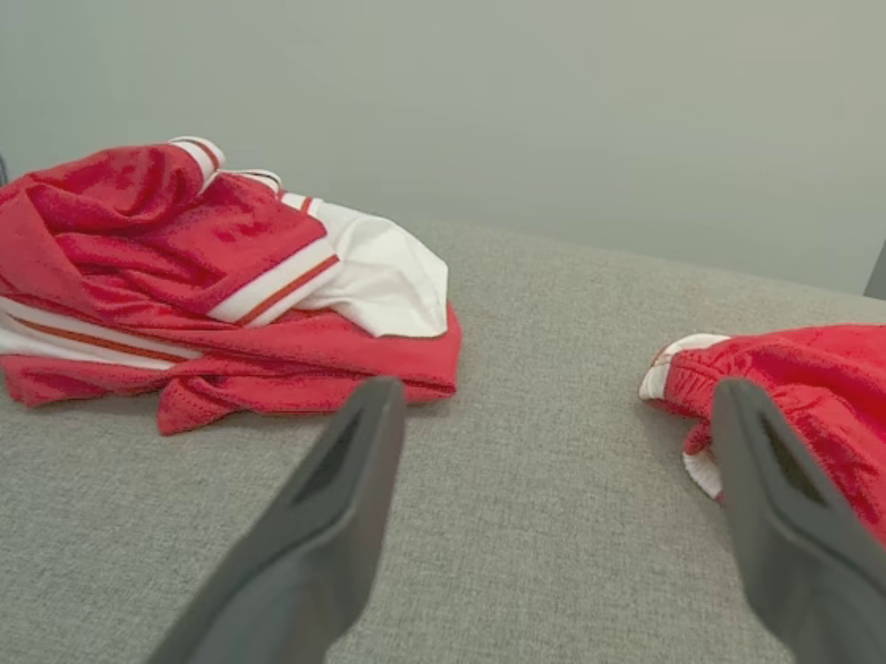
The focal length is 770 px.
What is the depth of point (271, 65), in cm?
77.1
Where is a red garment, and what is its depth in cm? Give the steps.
Location: (135, 241)
Opposite edges: (185, 143), (219, 416)
Span in pixels = sqrt((219 - 185)^2 + (416 - 143)^2) = 275 px
Actual span ≈ 11.3 cm
Depth = focal length * actual span / span in pixels = 770 * 11.3 / 275 = 31.6 cm
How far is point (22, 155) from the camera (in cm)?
84.7
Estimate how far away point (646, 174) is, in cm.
78.6
